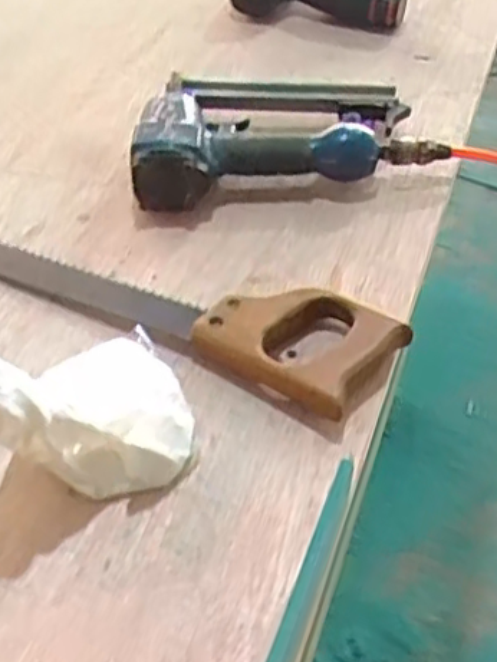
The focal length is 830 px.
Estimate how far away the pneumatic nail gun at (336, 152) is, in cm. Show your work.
Edge pixels: (136, 200), (447, 146)
Real size ~ 27.5 cm
Size in the image = sqrt((447 - 136)**2 + (200 - 146)**2) = 316 px
Depth = focal length * real size / size in the image = 830 * 27.5 / 316 = 72.2 cm
